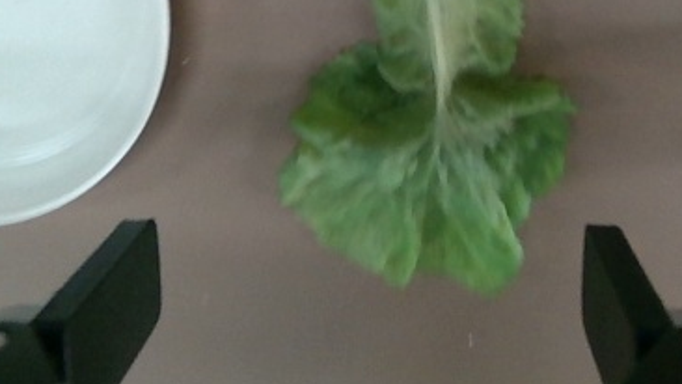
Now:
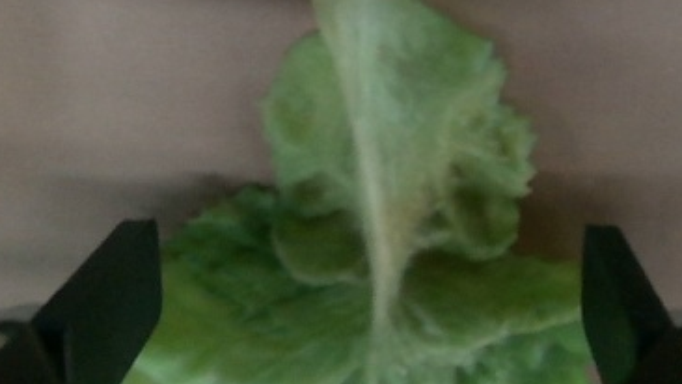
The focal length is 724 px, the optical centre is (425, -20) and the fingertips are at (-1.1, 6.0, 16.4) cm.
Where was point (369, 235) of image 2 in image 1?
[434, 57]
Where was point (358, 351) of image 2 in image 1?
[429, 127]
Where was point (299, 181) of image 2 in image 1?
[392, 34]
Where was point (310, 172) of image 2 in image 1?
[398, 27]
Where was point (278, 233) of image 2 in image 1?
[381, 64]
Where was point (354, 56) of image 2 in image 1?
out of view
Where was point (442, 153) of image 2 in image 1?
[472, 11]
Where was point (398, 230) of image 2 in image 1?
[449, 53]
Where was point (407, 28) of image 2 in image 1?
out of view
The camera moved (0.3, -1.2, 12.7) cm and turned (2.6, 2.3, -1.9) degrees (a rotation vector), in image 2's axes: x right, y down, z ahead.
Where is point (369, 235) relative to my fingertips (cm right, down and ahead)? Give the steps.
Match in image 1: (434, 57)
Lens distortion: small
With the camera's turn undone = (434, 57) rotated by (-2.6, -2.3, 1.9) degrees = (402, 90)
Shift in y = 90 − 235 = -145 px
Pixels from centre = 90 − (-20) = 110 px
Depth = (focal length × move down − pixels from centre × move ahead) / shift = (724 × (-1.2) − 110 × 12.7) / (-145) = (-868.8 − 1397) / (-145) = -2265.8 / (-145) = 15.6 cm
Right of the camera = (x − centre x) × depth / focal length = (369 − 425) × 15.6 / 724 = -1.2 cm
Down from the camera = (y − centre y) × depth / focal length = (235 − (-20)) × 15.6 / 724 = 5.5 cm
Offset = (right, down, depth) − fingertips = (-1.2, 5.5, 15.6) − (-1.1, 6.0, 16.4) = (-0.1, -0.5, -0.8) cm
If I closed now, would that point be between the fingertips? yes
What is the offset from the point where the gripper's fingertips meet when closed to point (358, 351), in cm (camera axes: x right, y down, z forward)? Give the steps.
Match in image 1: (429, 127)
Lens distortion: small
With the camera's turn undone = (429, 127) rotated by (-2.6, -2.3, 1.9) degrees = (394, 161)
Shift in y = 161 − 351 = -190 px
Pixels from centre = 161 − (-20) = 181 px
Depth = (focal length × move down − pixels from centre × move ahead) / shift = (724 × (-1.2) − 181 × 12.7) / (-190) = (-868.8 − 2298.7) / (-190) = -3167.5 / (-190) = 16.7 cm
Right of the camera = (x − centre x) × depth / focal length = (358 − 425) × 16.7 / 724 = -1.5 cm
Down from the camera = (y − centre y) × depth / focal length = (351 − (-20)) × 16.7 / 724 = 8.6 cm
Offset = (right, down, depth) − fingertips = (-1.5, 8.6, 16.7) − (-1.1, 6.0, 16.4) = (-0.4, 2.6, 0.3) cm
If I closed now, would that point be between the fingertips? no
